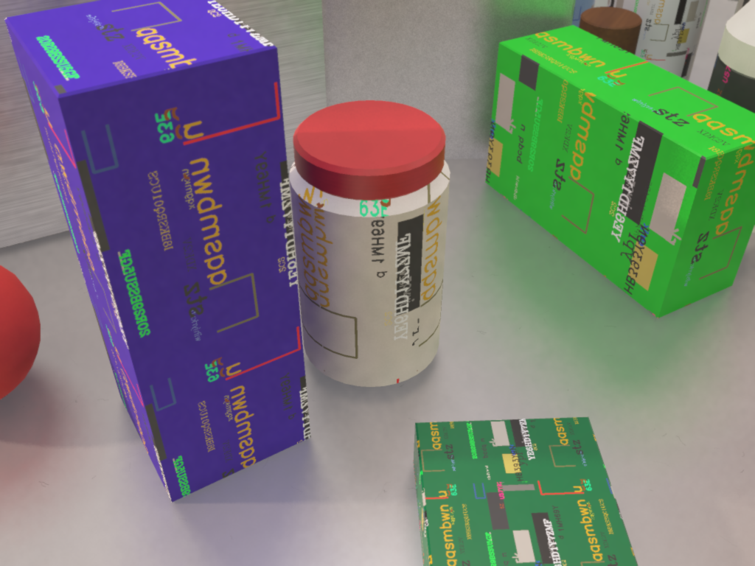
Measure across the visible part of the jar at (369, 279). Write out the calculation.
Physical size ≈ 13.8 cm
Edges: (369, 100), (369, 386)
Apparent size = 386 - 100 = 286 px
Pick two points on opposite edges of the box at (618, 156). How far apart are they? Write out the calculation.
Physical size ≈ 11.6 cm
Edges: (573, 250), (662, 69)
Apparent size = √((662 - 573)² + (250 - 69)²) = 202 px
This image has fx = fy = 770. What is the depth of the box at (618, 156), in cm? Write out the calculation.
Depth = focal length × physical size / apparent size = 770 × 11.6 / 202 = 44.2 cm
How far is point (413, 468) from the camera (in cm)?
35.2
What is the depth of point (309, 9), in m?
0.488
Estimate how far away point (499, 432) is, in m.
0.332
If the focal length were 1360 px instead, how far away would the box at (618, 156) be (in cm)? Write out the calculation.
Depth = focal length × physical size / apparent size = 1360 × 11.6 / 202 = 78.1 cm
